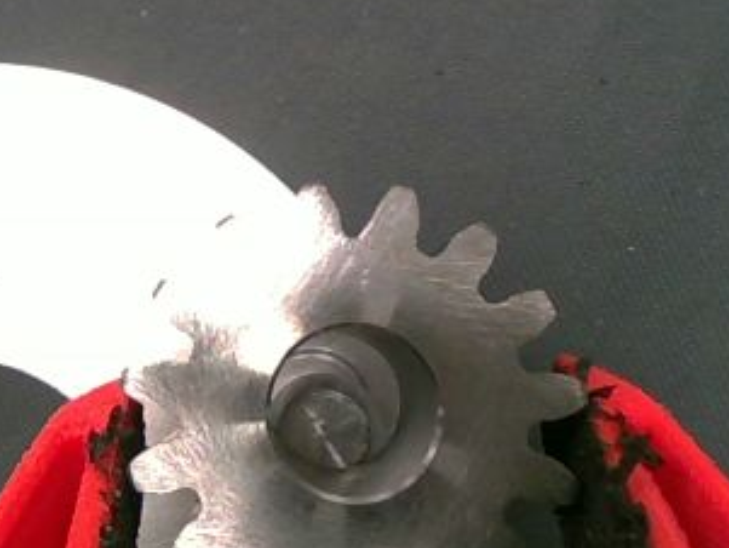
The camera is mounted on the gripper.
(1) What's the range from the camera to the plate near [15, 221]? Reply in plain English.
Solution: The plate near [15, 221] sits about 131 mm away.
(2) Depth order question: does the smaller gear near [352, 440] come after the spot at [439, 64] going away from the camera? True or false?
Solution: false
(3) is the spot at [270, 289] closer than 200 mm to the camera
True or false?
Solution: true
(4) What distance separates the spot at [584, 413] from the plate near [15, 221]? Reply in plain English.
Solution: I get 84 mm.
